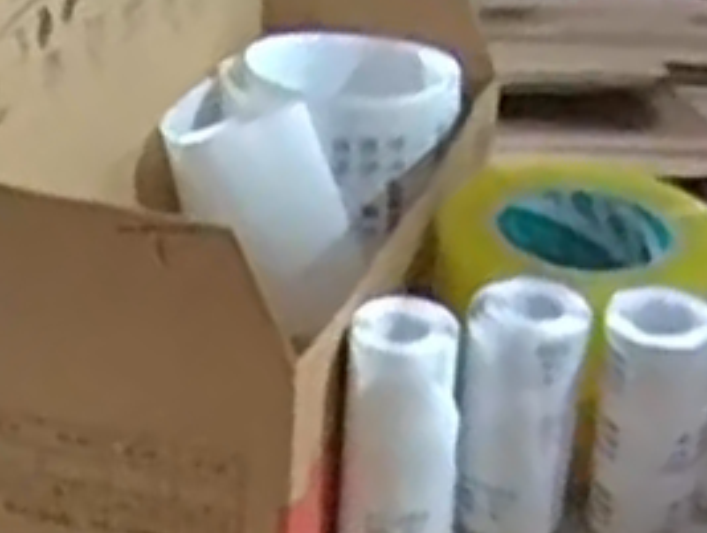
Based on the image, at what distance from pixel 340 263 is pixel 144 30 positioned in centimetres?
14.2

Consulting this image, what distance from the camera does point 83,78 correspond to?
2.220ft

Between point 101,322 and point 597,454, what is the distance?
0.669ft

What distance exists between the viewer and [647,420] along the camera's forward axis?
643 mm

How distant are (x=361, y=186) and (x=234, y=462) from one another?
21.1 centimetres

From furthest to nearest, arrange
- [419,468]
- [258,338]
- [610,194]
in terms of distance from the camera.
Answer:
[610,194] > [419,468] > [258,338]

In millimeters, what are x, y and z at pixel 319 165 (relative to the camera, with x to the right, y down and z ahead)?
(-16, -47, 773)

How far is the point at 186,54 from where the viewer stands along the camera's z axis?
31.12 inches

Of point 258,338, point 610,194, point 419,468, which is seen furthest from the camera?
point 610,194

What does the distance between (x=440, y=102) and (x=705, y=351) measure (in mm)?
218

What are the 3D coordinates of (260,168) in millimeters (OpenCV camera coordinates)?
(-41, -44, 754)

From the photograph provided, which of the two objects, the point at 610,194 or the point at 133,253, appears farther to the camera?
the point at 610,194

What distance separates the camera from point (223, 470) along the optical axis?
613 mm

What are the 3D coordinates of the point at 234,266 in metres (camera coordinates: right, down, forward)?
(-0.040, 0.000, 0.567)

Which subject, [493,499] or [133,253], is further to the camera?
[493,499]

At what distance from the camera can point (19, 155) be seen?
2.060 ft

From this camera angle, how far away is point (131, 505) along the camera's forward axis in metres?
0.629

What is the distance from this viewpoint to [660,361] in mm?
628

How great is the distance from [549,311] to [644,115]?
0.436m

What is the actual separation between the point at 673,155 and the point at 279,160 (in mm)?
383

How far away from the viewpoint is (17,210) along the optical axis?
589mm

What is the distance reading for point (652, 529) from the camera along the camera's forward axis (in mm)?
666

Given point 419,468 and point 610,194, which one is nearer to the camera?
point 419,468
